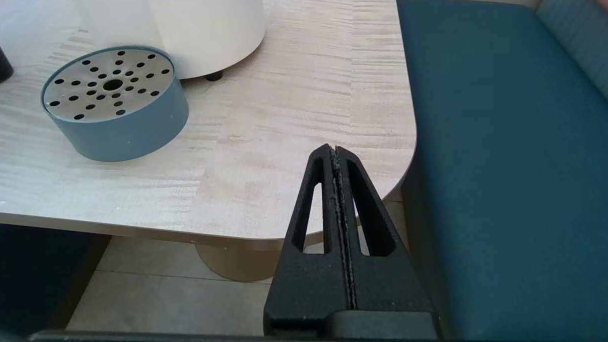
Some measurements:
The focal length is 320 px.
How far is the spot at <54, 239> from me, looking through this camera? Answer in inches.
about 31.8 inches

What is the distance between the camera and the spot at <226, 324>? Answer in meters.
about 0.918 meters

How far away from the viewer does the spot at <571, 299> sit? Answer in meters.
about 0.526 meters

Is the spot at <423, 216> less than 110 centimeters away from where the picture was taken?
yes

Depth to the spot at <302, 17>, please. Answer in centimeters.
about 47.9 centimeters

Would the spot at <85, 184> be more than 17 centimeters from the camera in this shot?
yes

